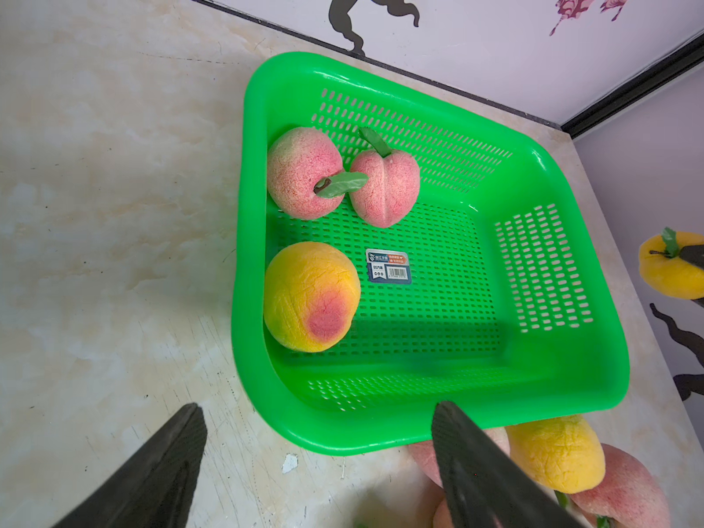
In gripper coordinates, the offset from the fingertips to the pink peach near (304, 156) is 1 cm to the left, 5 cm up and 17 cm forward.
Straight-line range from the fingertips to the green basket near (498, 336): 34 cm.
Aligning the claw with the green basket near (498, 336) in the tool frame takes 22 cm to the right and 15 cm down.
